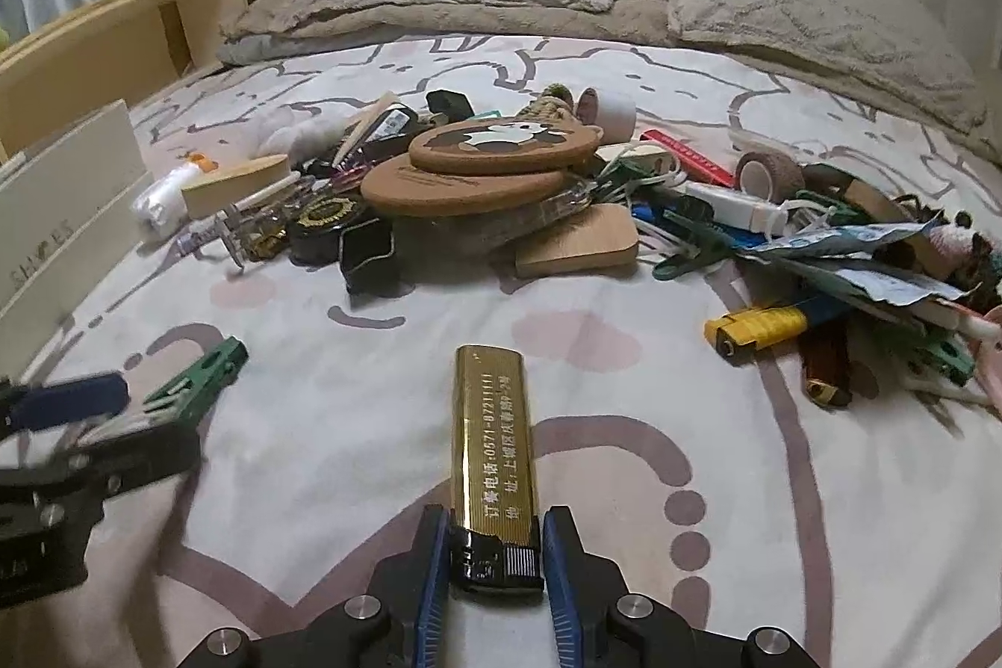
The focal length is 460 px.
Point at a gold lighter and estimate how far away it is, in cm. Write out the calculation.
Pixel: (492, 441)
Edge pixels: (451, 472), (534, 469)
Span in pixels = sqrt((534 - 451)^2 + (472 - 469)^2) = 83 px
Actual span ≈ 2.3 cm
Depth = focal length * actual span / span in pixels = 460 * 2.3 / 83 = 12.7 cm
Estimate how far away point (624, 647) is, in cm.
7.1
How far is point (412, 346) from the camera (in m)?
0.166
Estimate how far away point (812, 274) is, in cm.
14.6
